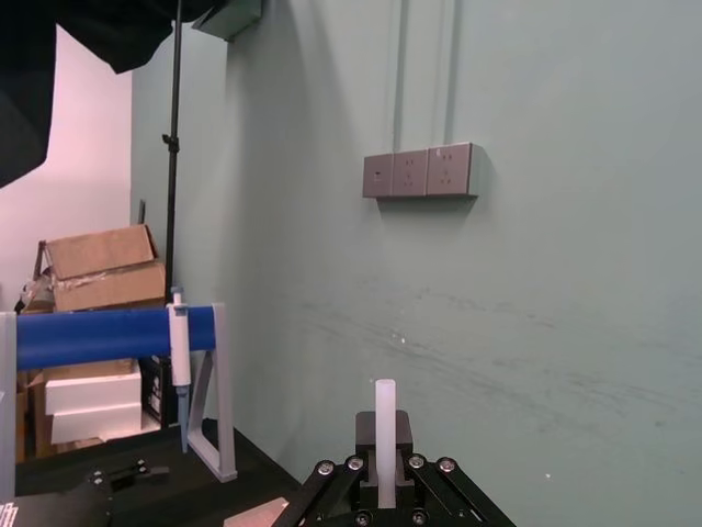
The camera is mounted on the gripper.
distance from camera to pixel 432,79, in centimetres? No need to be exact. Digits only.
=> 81
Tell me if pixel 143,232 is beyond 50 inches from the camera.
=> yes
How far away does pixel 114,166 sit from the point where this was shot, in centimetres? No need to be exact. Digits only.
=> 236
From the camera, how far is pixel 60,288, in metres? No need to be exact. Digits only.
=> 1.58
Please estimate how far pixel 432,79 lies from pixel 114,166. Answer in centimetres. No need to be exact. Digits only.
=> 215
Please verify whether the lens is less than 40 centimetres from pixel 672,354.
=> no
